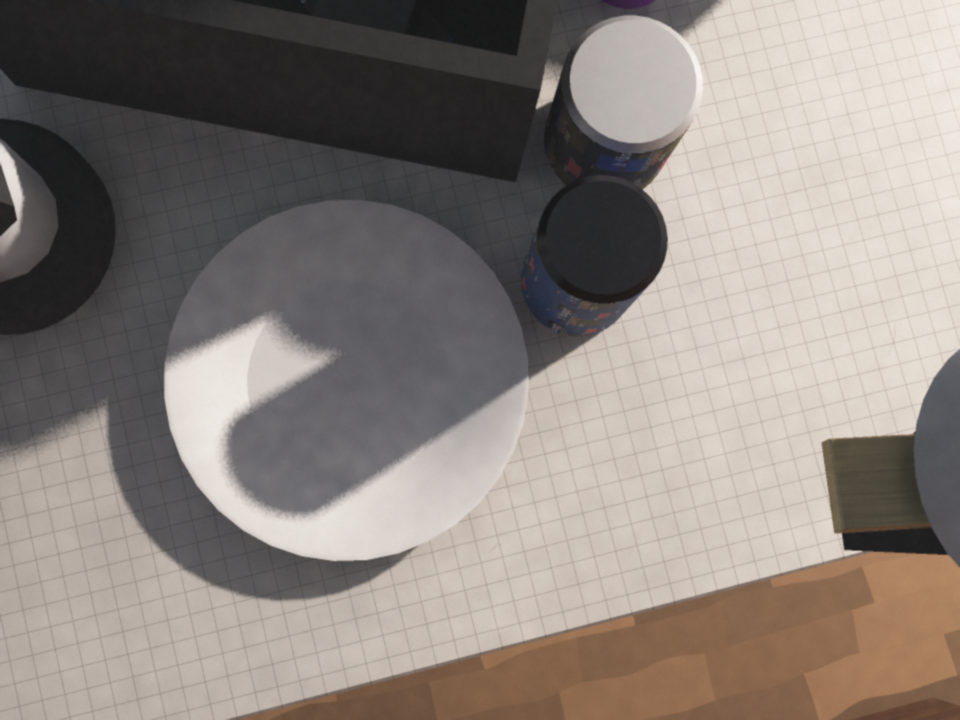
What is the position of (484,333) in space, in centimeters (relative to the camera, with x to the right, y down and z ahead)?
(0.3, -1.5, 78.5)

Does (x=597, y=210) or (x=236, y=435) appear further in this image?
(x=236, y=435)

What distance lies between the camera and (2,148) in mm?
671

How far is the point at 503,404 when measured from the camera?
30.59 inches

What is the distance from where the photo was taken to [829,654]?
4.980ft

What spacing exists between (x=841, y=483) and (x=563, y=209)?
1.216 feet

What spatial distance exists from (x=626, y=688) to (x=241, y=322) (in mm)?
866

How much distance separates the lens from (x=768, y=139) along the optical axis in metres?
0.822

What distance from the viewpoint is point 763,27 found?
2.725 feet

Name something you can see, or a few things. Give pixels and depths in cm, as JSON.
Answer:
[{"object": "can", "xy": [593, 255], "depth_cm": 68.3}]

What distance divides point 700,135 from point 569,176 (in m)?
0.091

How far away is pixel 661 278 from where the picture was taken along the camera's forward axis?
808 mm

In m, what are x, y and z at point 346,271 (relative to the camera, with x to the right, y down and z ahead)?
(-0.077, -0.051, 0.794)

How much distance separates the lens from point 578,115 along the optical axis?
2.315 feet

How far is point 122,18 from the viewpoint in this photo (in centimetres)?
65.3

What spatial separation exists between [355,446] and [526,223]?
0.165 metres

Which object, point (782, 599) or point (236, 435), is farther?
point (782, 599)

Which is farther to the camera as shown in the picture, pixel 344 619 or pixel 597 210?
pixel 344 619
